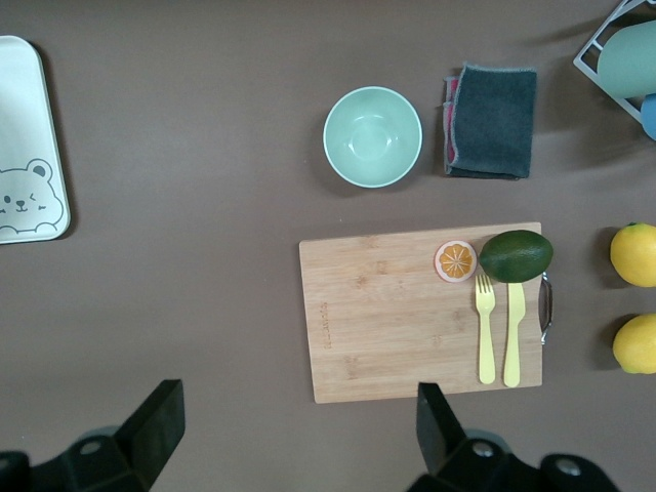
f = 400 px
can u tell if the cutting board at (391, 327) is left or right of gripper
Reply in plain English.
Right, as far as I can tell.
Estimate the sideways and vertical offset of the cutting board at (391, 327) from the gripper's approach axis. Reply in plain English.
The gripper should go 99 millimeters right and 98 millimeters down.
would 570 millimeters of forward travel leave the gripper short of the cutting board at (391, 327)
no
